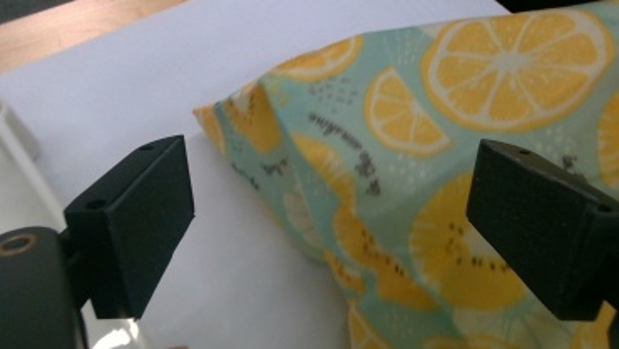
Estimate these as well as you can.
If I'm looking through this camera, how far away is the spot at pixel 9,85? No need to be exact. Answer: The spot at pixel 9,85 sits about 214mm away.
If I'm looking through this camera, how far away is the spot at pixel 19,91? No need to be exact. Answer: The spot at pixel 19,91 sits about 214mm away.
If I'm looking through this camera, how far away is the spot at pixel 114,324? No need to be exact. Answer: The spot at pixel 114,324 sits about 169mm away.
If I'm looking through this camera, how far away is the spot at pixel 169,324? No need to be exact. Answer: The spot at pixel 169,324 sits about 177mm away.
